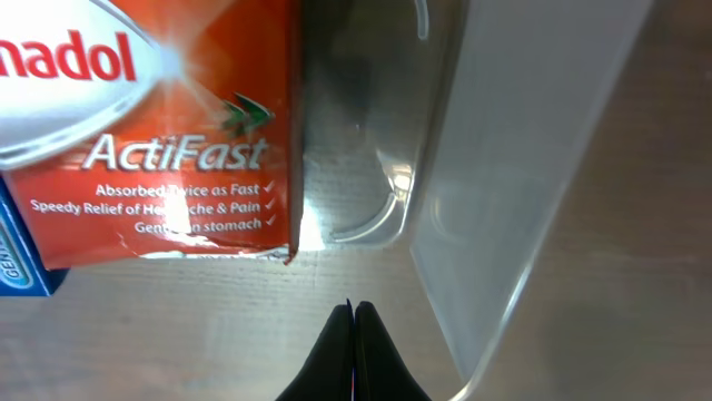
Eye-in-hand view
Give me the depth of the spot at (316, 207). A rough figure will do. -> Approximately 0.14 m
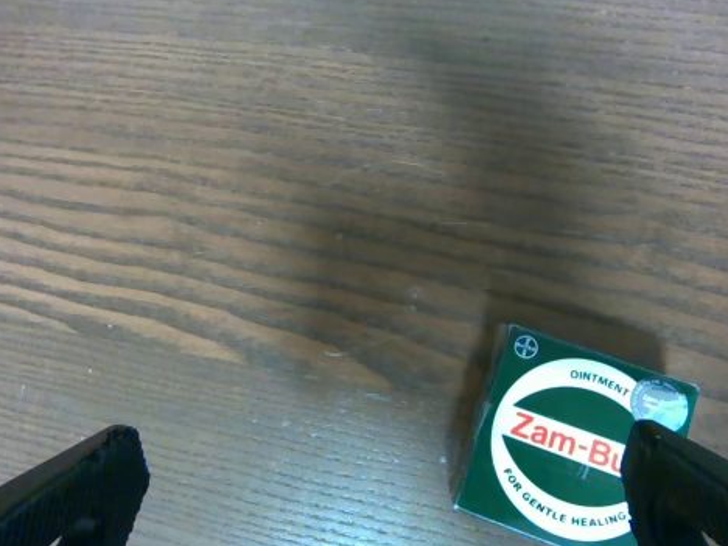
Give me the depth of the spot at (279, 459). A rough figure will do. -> Approximately 0.20 m
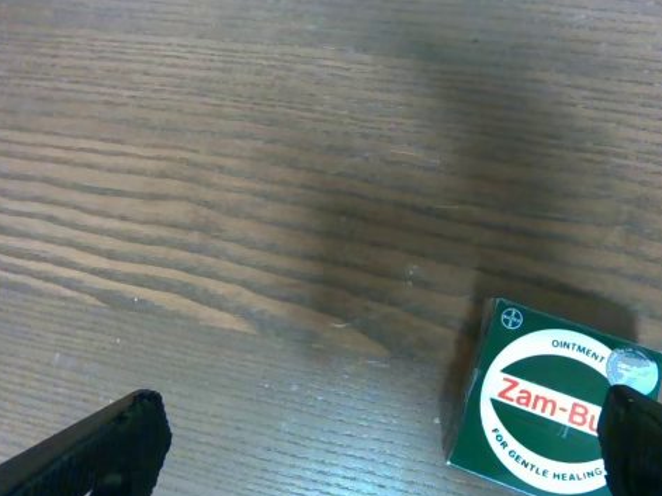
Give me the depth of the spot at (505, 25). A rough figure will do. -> Approximately 0.22 m
